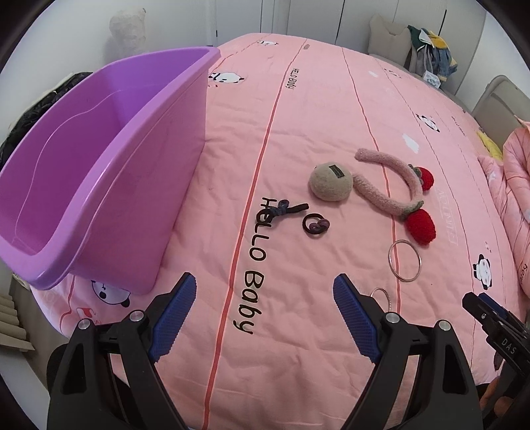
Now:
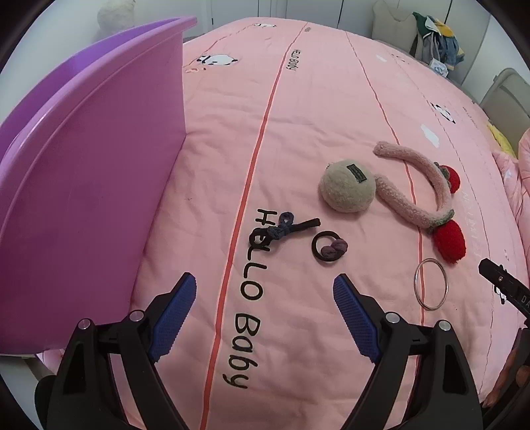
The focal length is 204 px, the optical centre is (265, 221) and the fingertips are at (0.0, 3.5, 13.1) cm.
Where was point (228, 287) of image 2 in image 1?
[239, 251]
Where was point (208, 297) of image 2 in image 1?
[224, 258]
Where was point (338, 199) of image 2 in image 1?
[322, 190]
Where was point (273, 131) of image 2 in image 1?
[274, 141]
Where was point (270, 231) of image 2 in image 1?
[272, 210]
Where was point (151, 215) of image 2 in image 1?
[179, 200]
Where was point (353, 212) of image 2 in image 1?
[335, 201]
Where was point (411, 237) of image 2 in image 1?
[385, 222]
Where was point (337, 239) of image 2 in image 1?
[321, 219]
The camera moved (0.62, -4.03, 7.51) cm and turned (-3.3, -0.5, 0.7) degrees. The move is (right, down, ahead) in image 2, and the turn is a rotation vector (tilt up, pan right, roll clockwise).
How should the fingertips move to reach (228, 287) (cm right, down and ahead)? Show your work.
In image 1: (239, 251)
Lens distortion: small
Corrected for the turn = (239, 251) rotated by (3.3, 0.5, -0.7) degrees = (241, 239)
Shift in y = 239 - 287 = -48 px
Pixels from centre = 239 - 221 = 18 px
Depth = (focal length × move down - pixels from centre × move ahead) / shift = (204 × (-4.03) - 18 × 7.51) / (-48) = (-822.12 - 135.18) / (-48) = -957.3 / (-48) = 19.9 cm
Right of the camera ≈ -3.8 cm
Down from the camera ≈ 6.8 cm
From the fingertips = (right, down, depth) - fingertips = (-3.8, 6.8, 19.9) - (0.0, 3.5, 13.1) = (-3.8, 3.3, 6.8) cm
Between the fingers? no
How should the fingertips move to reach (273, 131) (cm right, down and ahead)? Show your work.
In image 1: (274, 141)
Lens distortion: small
Corrected for the turn = (274, 141) rotated by (3.3, 0.5, -0.7) degrees = (275, 127)
Shift in y = 127 - 131 = -4 px, too small to triangulate
Depth ≈ 28.2 cm
Right of the camera ≈ 1.2 cm
Down from the camera ≈ -13.4 cm
From the fingertips = (right, down, depth) - fingertips = (1.2, -13.4, 28.2) - (0.0, 3.5, 13.1) = (1.2, -16.9, 15.1) cm
Between the fingers? no
